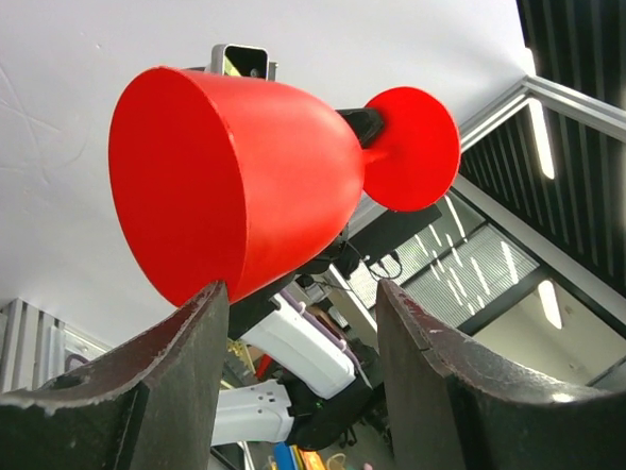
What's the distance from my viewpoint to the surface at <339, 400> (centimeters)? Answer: About 56.0 cm.
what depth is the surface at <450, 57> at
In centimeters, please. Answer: Roughly 76.7 cm.
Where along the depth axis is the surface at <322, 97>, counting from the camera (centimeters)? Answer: Somewhere near 71.8 cm.
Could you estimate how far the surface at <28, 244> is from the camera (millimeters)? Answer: The surface at <28, 244> sits about 667 mm away.
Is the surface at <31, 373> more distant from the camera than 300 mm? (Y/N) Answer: Y.
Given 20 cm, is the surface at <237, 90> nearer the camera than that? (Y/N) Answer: Y.
